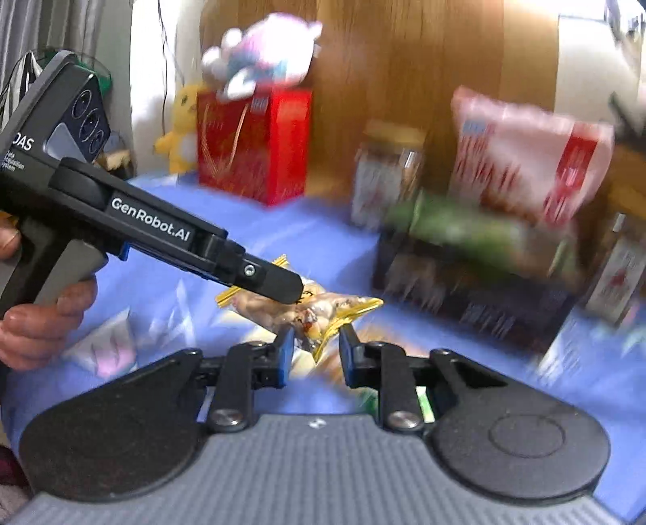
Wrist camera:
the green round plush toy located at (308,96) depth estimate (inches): Not in frame
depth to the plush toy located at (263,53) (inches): 14.3
